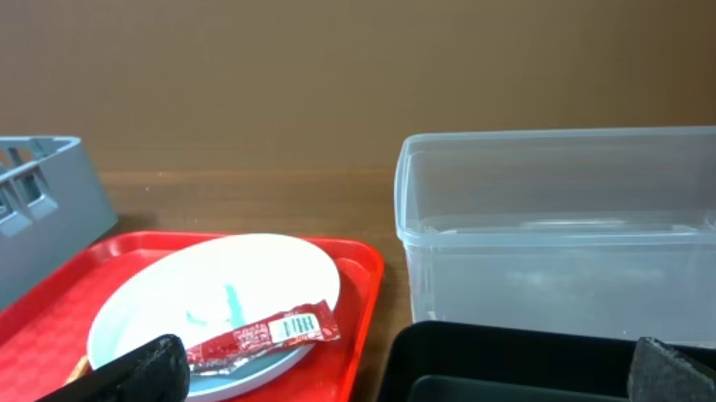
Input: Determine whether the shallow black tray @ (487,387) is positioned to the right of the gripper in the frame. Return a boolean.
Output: true
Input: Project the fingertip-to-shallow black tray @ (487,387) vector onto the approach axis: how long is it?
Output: 0.148 metres
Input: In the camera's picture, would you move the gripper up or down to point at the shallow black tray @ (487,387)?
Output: down
